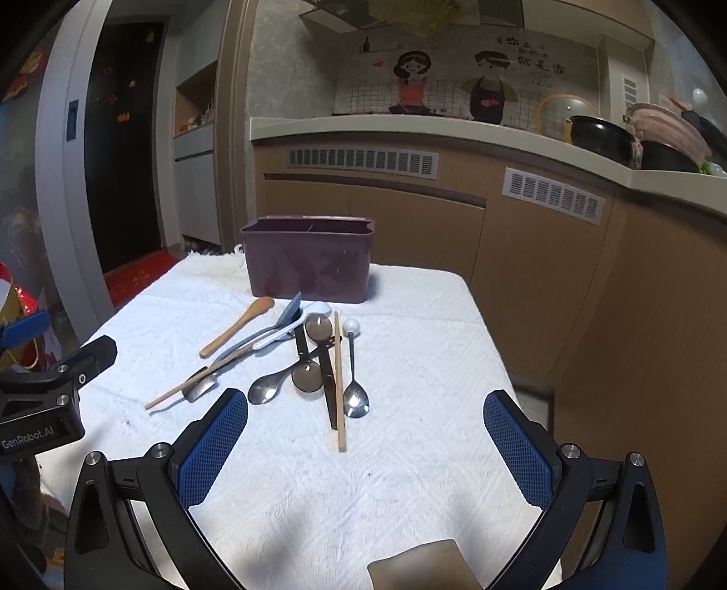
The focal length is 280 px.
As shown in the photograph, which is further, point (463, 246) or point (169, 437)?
point (463, 246)

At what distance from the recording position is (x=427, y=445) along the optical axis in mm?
216

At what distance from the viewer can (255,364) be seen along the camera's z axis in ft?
0.950

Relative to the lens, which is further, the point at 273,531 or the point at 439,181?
the point at 439,181

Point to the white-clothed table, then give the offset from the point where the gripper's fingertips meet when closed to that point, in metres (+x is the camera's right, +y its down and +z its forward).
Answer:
[432, 363], offset (0.076, 0.027, 0.180)

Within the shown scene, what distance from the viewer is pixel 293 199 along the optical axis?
1030 millimetres

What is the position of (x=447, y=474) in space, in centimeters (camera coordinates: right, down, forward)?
(6.8, 13.5, 19.1)

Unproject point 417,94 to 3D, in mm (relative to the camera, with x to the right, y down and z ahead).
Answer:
(265, -1070, 1081)

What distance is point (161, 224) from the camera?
1871 mm

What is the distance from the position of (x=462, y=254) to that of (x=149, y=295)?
2.636 feet

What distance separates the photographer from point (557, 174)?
0.545m

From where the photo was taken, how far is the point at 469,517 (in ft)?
0.513

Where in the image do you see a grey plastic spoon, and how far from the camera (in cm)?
(277, 323), 34.4 cm

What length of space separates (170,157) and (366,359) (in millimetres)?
2455

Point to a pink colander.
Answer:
[663,131]

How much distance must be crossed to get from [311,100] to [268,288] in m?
1.303

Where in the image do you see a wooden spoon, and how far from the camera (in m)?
[236,326], 0.337 m

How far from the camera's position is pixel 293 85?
1012mm

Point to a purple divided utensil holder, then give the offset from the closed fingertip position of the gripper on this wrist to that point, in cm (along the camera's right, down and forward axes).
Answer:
[309,260], offset (-7.7, -10.2, 25.0)

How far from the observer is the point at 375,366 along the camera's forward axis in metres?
0.302

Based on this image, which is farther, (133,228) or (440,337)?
(133,228)

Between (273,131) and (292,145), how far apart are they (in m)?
0.108
